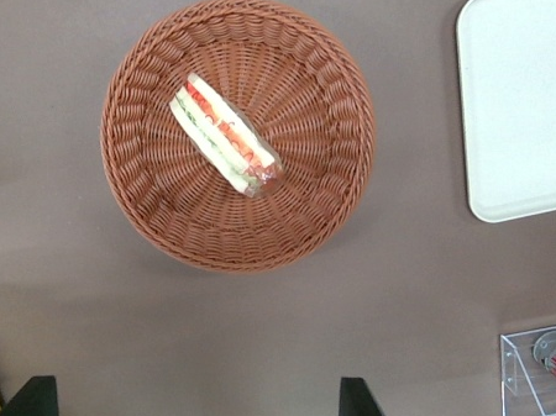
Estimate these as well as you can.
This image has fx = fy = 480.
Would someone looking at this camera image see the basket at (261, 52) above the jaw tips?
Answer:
yes
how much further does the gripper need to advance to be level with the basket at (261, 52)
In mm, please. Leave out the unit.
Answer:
393
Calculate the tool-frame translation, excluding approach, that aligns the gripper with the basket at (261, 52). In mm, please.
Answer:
right: 40, then up: 185
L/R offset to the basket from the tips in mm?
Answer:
right: 40
